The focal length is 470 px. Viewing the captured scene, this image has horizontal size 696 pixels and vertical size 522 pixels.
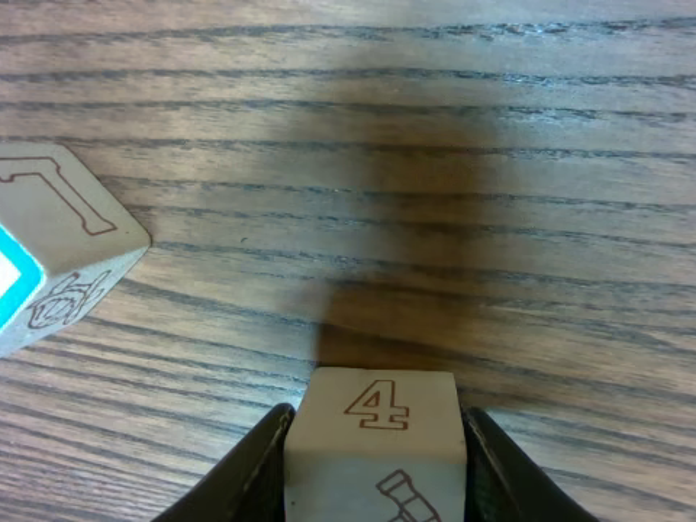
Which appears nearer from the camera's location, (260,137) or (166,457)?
(260,137)

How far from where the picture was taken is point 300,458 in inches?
3.01

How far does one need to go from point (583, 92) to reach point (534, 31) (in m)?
0.014

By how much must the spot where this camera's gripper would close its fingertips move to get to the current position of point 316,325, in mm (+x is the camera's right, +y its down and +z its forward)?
(-12, -20, 10)

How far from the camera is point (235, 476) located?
0.066m

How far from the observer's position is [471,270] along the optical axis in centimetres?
9.6

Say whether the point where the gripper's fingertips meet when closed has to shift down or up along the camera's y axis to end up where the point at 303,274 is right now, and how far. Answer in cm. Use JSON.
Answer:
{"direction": "up", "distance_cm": 3.1}

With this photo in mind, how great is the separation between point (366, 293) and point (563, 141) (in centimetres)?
5.0

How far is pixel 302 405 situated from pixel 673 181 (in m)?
0.082

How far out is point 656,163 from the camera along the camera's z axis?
85mm

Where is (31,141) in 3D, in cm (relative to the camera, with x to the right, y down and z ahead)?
(-7.0, -2.6, 10.7)

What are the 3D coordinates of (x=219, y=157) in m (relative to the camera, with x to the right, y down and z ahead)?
(-0.027, -0.022, 0.100)

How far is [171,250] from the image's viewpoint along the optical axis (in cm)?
10.7

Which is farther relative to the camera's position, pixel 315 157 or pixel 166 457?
pixel 166 457

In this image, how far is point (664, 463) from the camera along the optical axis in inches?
3.86

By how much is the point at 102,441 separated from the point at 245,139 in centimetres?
8.6

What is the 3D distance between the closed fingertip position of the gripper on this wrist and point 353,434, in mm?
17

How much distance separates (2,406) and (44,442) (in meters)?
0.014

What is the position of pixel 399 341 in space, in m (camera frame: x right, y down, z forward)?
(0.011, 0.018, 0.102)

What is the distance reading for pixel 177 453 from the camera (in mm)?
120

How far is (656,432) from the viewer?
0.097m

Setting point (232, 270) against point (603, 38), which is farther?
point (232, 270)

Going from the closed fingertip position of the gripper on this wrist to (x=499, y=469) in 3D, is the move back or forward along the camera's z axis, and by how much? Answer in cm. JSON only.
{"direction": "back", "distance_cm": 2.9}

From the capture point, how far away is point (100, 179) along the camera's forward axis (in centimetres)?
10.6

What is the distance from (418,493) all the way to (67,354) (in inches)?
3.62
